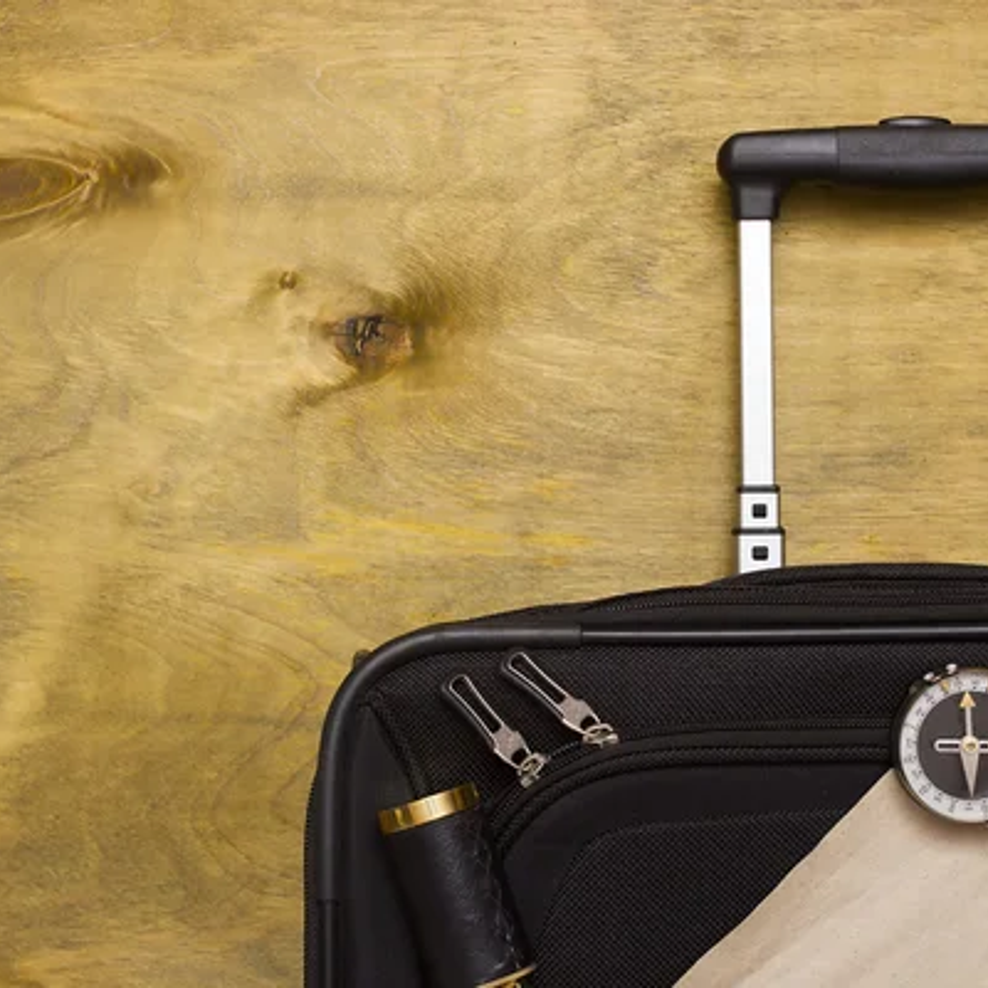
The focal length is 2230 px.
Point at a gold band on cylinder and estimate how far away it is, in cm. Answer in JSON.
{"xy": [428, 808], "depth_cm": 69.3}
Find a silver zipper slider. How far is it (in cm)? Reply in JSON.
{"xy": [559, 700], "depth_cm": 70.9}
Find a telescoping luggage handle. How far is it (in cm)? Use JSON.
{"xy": [912, 166], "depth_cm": 81.5}
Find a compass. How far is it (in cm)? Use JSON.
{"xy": [971, 744], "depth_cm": 68.9}
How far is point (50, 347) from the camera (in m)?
0.862
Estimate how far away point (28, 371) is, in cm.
86.2
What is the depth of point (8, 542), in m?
0.861
